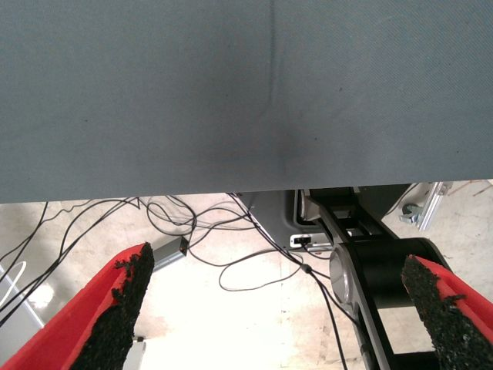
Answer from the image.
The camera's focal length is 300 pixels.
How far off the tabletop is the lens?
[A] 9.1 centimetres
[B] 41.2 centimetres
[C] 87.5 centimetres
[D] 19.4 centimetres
[D] 19.4 centimetres

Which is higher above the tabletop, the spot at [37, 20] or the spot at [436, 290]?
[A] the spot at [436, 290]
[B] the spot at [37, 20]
[A] the spot at [436, 290]

